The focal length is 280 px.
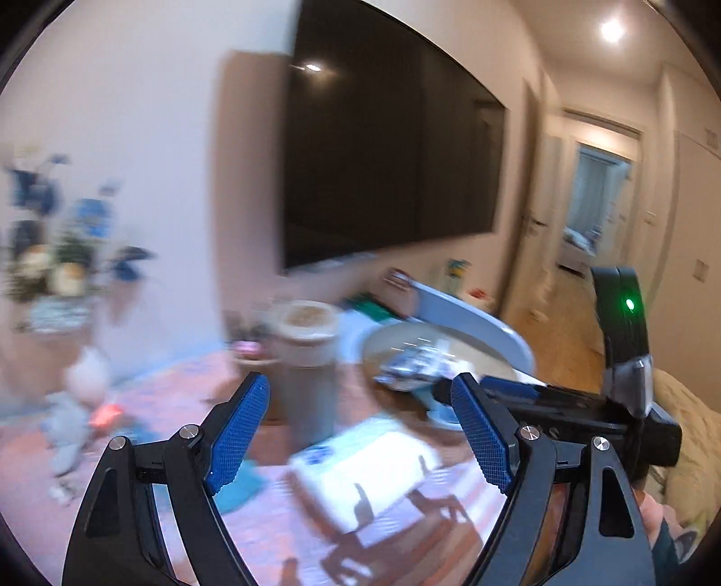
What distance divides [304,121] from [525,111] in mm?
1577

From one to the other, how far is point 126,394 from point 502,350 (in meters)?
0.732

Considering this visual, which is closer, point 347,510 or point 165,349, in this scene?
point 347,510

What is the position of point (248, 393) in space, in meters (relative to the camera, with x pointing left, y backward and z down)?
(0.041, -0.096, 0.035)

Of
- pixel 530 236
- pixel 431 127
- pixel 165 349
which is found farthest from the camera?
pixel 530 236

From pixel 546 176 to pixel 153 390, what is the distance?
6.861ft

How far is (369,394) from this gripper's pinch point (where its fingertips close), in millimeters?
315

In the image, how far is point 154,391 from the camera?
0.354m

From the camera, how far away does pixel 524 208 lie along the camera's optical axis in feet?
4.783

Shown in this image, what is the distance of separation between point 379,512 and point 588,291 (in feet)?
15.976

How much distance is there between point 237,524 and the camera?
0.209 m

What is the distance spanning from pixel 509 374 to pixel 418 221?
0.411 meters

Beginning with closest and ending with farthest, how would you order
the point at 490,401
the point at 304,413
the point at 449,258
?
1. the point at 490,401
2. the point at 304,413
3. the point at 449,258

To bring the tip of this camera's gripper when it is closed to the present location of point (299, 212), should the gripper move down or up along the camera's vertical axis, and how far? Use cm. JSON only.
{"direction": "up", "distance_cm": 17.6}

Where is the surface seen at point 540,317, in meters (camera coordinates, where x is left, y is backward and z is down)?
(-1.863, -2.355, 0.162)

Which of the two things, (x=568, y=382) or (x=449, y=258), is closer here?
(x=449, y=258)

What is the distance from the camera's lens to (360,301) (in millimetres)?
715

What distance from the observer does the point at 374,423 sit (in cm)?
30.4

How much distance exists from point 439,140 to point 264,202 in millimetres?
449

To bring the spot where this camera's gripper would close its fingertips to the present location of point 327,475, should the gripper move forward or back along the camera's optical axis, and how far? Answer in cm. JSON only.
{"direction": "forward", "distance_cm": 10.7}

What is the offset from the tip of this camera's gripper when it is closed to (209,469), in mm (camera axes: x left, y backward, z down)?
(42, 70, 14)

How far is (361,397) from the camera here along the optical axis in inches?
16.44

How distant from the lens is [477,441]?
3.32 inches

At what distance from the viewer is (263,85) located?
0.352 metres

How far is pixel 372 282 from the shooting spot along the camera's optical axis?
78.2cm

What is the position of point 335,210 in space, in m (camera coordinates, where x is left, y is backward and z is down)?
(0.036, -0.465, -0.158)
